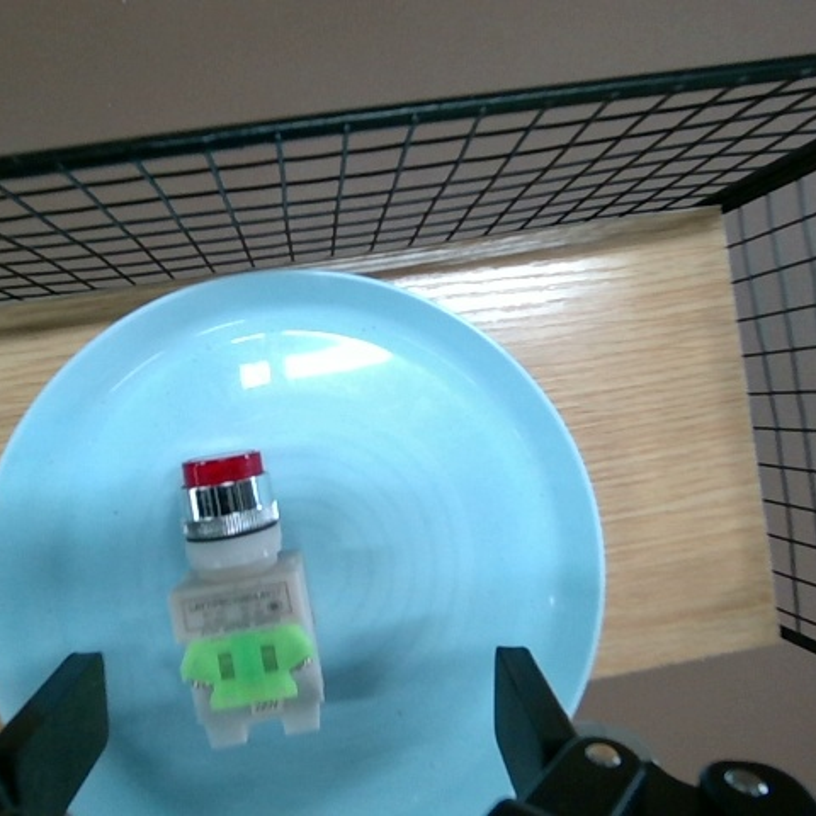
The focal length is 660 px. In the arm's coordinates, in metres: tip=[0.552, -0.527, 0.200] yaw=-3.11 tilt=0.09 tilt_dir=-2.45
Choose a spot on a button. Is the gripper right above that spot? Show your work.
Button: at (237, 599)
Spot straight below the gripper: (303, 624)
Error right in the picture ≈ -0.019 m
Error up in the picture ≈ 0.008 m
Picture right, in the arm's axes = (cos(yaw), sin(yaw)) = (cos(-3.11), sin(-3.11)) = (-1.000, -0.032)
Picture up, in the arm's axes = (-sin(yaw), cos(yaw)) = (0.032, -1.000)
Move = error right × picture right + error up × picture up = -0.019 × (-1.000, -0.032) + 0.008 × (0.032, -1.000) = (0.019, -0.007) m
New position = tip + move = (0.552, -0.527) + (0.019, -0.007) = (0.571, -0.534) m
Length of the move = √(0.019² + (-0.007)²) = 0.02025 m
Lined up (within 0.02 m)? 0.02025 ≥ 0.02, so no
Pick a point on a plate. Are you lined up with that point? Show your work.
Plate: at (442, 493)
Spot straight below the gripper: (303, 624)
Error right in the picture ≈ 0.047 m
Error up in the picture ≈ 0.034 m
Picture right, in the arm's axes = (cos(yaw), sin(yaw)) = (cos(-3.11), sin(-3.11)) = (-1.000, -0.032)
Picture up, in the arm's axes = (-sin(yaw), cos(yaw)) = (0.032, -1.000)
Move = error right × picture right + error up × picture up = 0.047 × (-1.000, -0.032) + 0.034 × (0.032, -1.000) = (-0.046, -0.036) m
New position = tip + move = (0.552, -0.527) + (-0.046, -0.036) = (0.506, -0.563) m
Length of the move = √((-0.046)² + (-0.036)²) = 0.058 m
Lined up (within 0.02 m)? 0.058 ≥ 0.02, so no
